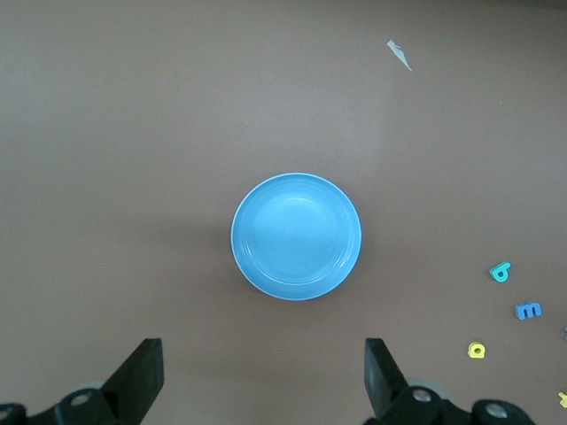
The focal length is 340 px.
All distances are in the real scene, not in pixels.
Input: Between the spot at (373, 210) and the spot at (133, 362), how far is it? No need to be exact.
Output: ~462 mm
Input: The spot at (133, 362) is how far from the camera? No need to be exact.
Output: ~126 mm
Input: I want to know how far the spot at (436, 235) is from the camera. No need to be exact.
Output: ~547 mm
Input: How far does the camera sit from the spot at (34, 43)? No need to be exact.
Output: ~505 mm
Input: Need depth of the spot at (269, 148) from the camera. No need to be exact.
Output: ~527 mm
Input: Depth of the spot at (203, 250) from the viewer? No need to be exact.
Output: ~549 mm
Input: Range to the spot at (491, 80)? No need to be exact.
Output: ~513 mm
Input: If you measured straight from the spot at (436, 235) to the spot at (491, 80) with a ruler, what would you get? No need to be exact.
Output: ~249 mm
